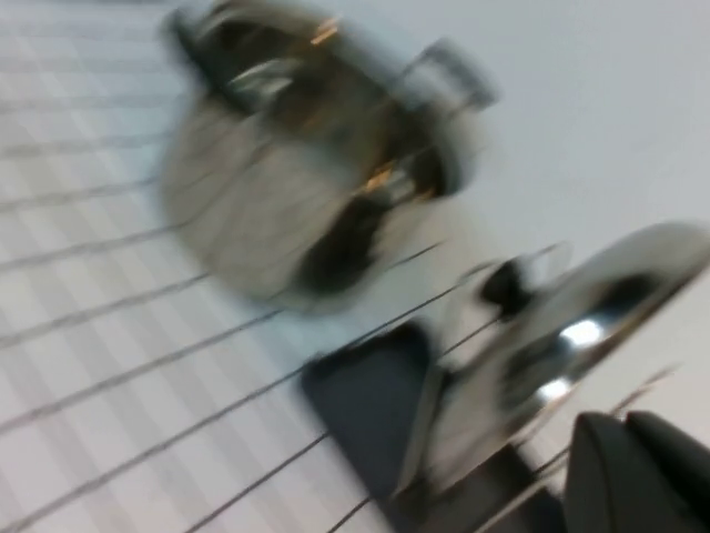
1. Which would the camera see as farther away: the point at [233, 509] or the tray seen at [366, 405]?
The tray seen at [366, 405], I'd say.
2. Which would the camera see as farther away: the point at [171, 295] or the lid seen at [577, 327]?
The point at [171, 295], I'd say.
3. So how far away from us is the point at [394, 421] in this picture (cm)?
That's 50.5 cm.
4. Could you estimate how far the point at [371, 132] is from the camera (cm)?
61.2 cm from the camera.
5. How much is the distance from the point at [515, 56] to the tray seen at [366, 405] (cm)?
It comes to 34.1 cm.
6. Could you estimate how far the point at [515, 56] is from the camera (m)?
It's 0.607 m away.
